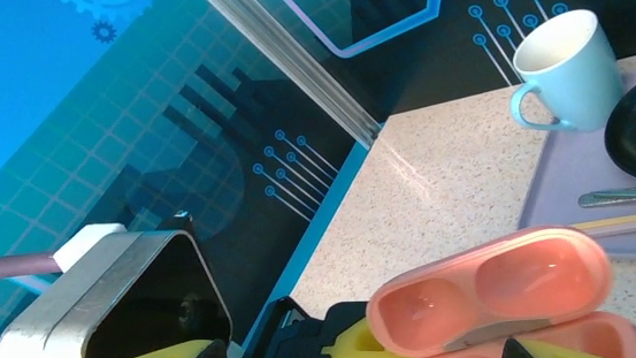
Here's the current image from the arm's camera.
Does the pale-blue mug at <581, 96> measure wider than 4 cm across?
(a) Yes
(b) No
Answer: a
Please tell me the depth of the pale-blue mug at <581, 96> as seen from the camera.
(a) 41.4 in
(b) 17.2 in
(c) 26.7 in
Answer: b
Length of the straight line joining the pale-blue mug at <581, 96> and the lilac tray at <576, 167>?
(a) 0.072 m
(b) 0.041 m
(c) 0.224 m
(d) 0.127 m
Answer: a
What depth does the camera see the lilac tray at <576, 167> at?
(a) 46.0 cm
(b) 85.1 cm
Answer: a
